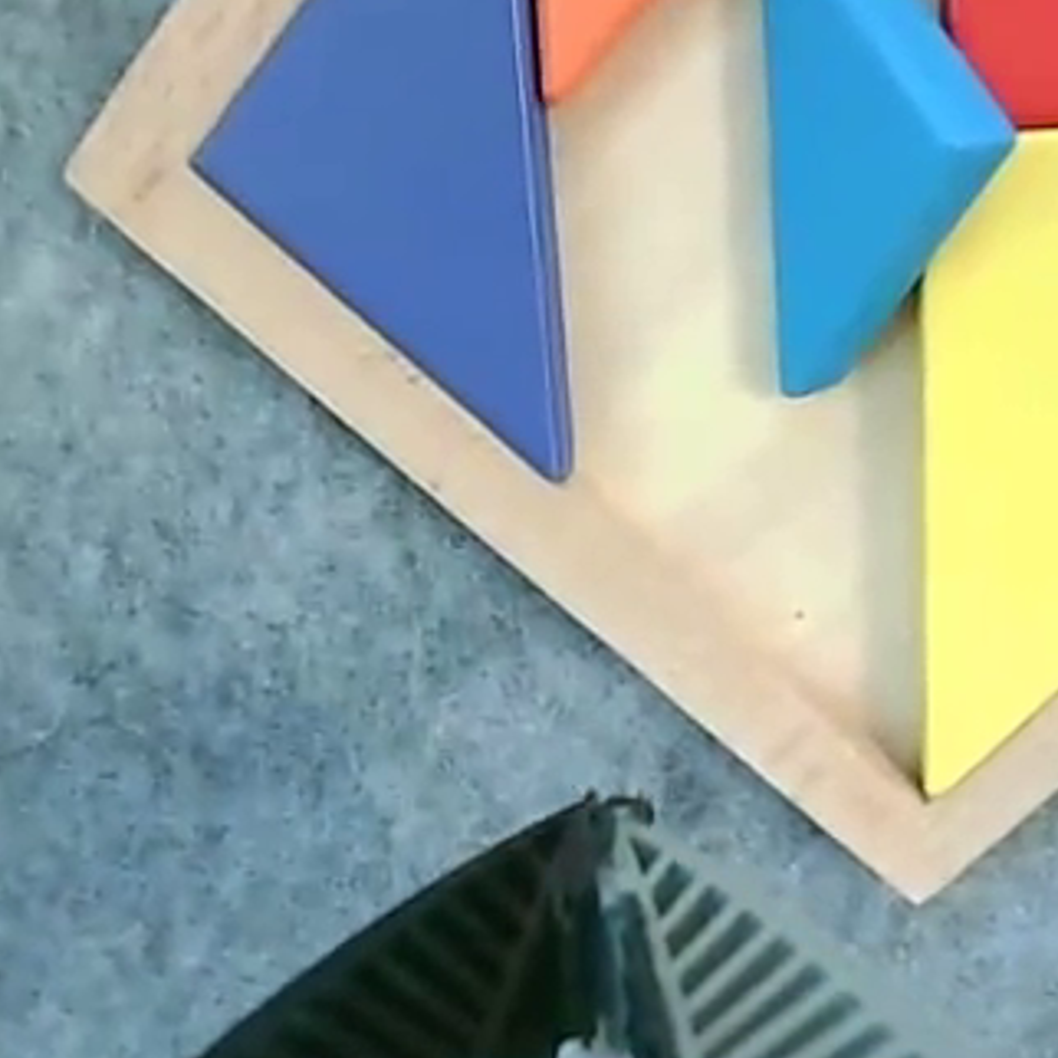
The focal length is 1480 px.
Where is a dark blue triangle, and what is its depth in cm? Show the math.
Position in the image: (382, 142)
Endpoints: (213, 181), (547, 154)
Span in the image = √((547 - 213)² + (181 - 154)²) = 335 px
Real span ≈ 3.4 cm
Depth = focal length · real span / span in the image = 1480 · 3.4 / 335 = 15.0 cm
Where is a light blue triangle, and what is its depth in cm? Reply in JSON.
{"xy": [888, 136], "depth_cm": 13.0}
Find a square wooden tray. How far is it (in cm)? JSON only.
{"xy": [734, 527], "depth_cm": 16.2}
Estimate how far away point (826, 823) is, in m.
0.166
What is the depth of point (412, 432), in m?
0.155
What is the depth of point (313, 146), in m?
0.145
